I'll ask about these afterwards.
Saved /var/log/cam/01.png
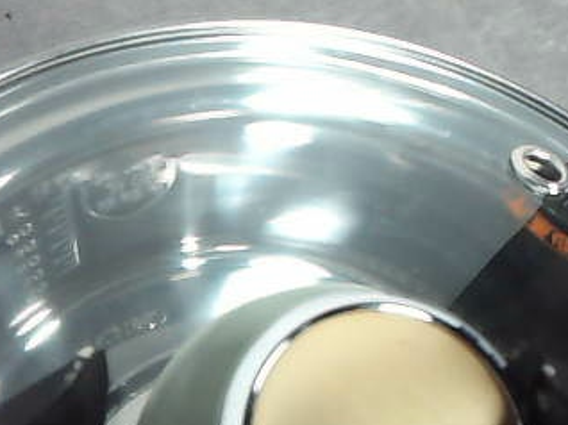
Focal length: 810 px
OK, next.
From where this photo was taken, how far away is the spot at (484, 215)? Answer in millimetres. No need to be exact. 218
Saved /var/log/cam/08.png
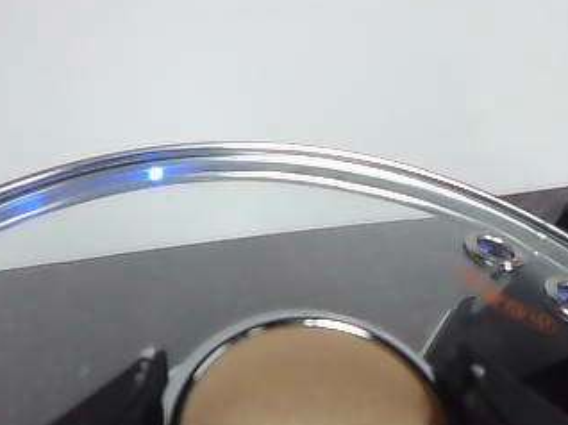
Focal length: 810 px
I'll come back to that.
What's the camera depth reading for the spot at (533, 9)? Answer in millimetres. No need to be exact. 907
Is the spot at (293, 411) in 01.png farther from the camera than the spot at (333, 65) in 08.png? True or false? False
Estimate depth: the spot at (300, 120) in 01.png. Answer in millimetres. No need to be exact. 219
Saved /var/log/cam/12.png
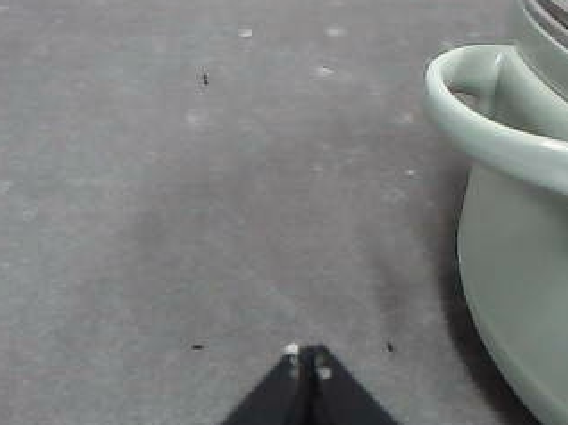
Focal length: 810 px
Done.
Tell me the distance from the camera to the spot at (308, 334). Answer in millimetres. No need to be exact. 311
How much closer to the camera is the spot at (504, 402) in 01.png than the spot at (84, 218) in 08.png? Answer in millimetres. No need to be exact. 750
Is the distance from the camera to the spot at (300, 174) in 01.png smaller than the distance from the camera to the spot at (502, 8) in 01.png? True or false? True
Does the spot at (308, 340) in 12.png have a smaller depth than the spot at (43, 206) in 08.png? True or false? False
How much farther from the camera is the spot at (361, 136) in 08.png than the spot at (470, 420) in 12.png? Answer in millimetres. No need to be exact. 652
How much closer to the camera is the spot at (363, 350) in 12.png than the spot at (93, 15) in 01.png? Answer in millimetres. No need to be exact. 78
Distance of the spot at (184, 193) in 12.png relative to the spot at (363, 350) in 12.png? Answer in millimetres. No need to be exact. 134
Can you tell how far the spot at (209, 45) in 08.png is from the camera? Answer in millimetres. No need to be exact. 824
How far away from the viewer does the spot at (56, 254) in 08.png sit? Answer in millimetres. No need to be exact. 880
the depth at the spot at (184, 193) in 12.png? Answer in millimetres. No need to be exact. 394
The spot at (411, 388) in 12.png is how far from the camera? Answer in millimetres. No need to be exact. 288
